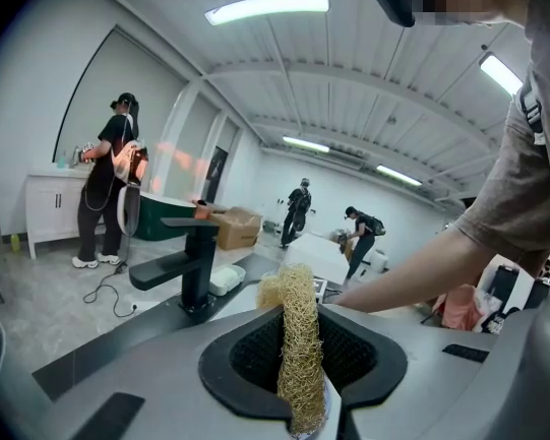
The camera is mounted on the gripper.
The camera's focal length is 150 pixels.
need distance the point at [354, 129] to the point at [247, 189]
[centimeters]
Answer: around 338.0 centimeters
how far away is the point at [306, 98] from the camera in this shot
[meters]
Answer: around 2.309 meters
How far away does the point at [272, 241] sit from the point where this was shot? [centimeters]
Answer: around 375.3 centimeters
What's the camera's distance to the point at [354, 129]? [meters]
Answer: around 2.649 meters
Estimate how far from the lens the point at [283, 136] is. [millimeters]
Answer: around 3690 millimeters
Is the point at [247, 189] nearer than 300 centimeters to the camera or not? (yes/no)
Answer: no
